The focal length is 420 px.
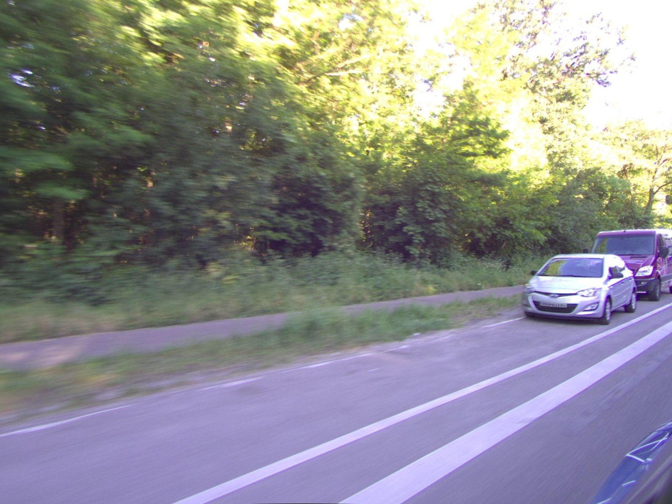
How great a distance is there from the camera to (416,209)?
16.7 m

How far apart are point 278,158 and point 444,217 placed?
1196 centimetres

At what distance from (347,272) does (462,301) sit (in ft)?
11.0

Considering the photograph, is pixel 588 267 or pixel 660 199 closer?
pixel 588 267

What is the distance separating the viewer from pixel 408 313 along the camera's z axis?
9404mm

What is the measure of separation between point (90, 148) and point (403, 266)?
11.0 meters

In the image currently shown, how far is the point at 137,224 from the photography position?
10107 millimetres

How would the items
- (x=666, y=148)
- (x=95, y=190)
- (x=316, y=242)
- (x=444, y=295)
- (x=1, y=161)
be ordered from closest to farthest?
(x=1, y=161), (x=95, y=190), (x=444, y=295), (x=316, y=242), (x=666, y=148)

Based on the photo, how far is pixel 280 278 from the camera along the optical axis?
10880mm

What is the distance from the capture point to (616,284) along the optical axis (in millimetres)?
9842

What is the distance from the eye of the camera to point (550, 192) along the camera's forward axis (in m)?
21.4

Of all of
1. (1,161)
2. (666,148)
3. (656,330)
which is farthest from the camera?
(666,148)

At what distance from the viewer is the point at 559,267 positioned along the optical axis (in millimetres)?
11520

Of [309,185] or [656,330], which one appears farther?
[309,185]

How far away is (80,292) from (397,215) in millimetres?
12156

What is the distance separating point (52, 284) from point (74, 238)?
5.32 feet

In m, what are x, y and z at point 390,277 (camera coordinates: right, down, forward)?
(1.68, 0.77, 13.21)

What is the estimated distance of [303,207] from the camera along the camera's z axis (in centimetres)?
1331

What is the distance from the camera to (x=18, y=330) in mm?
6474

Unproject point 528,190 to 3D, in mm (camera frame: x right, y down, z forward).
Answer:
(9101, -2822, 20582)

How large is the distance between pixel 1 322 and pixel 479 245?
19376 millimetres

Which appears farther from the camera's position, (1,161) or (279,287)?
(279,287)

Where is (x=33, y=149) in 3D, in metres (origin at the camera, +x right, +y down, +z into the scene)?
(-6.03, -1.97, 7.86)
